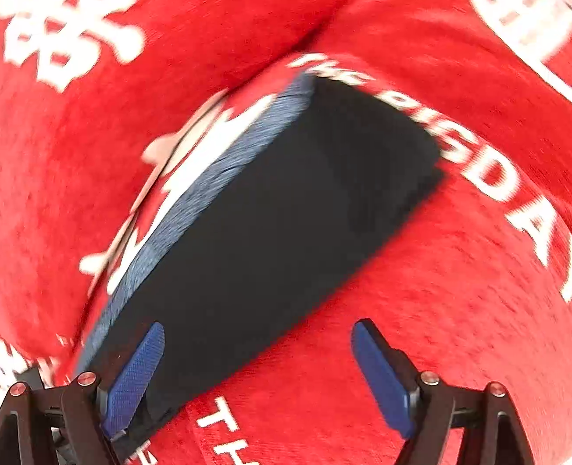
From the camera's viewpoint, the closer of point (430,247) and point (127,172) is point (430,247).
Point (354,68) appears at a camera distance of 21.3 cm.
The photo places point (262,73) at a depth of 26.0 cm.
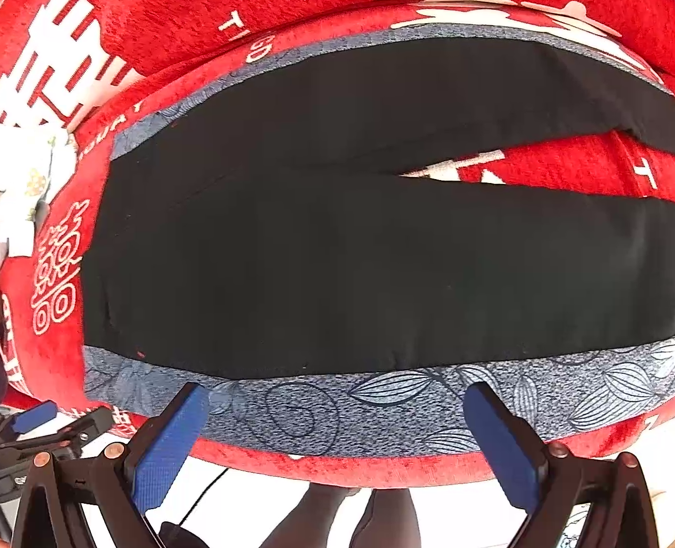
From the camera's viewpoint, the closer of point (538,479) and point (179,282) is point (538,479).
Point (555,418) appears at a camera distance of 13.8 cm.
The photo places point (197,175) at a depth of 22.9 cm.
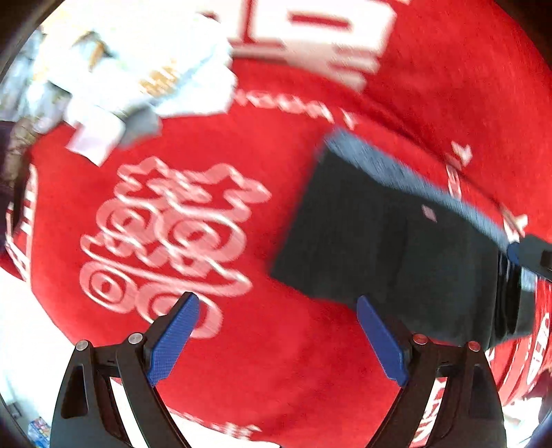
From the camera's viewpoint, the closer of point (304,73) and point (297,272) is point (297,272).
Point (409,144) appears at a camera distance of 26.5 cm.
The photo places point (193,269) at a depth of 18.9 cm.
